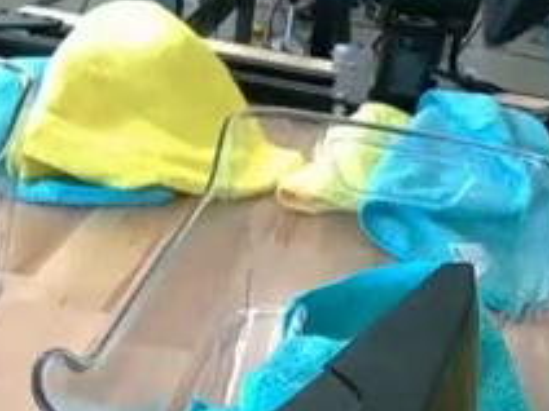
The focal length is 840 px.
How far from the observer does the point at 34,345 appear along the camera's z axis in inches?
16.57

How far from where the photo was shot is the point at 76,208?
549 mm

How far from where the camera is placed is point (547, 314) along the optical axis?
47.7 cm

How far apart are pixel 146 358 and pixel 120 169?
0.160m

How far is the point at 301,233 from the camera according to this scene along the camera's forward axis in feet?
1.789

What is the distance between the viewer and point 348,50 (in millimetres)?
772

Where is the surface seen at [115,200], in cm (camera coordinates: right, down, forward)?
(-9.2, -0.4, 55.2)

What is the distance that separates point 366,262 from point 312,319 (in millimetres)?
127

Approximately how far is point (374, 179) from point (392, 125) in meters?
0.090

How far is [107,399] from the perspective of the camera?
38.9 centimetres

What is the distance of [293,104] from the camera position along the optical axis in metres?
0.770

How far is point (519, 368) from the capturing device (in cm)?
42.7

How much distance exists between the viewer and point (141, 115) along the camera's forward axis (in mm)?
599

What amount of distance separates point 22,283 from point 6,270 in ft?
0.056

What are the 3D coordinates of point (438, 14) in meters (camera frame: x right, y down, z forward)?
(0.138, -0.163, 0.698)

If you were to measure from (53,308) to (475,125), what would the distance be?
1.038 feet

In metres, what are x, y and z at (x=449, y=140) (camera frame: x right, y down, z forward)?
(0.124, -0.046, 0.591)

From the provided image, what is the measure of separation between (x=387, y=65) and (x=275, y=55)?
0.161 meters
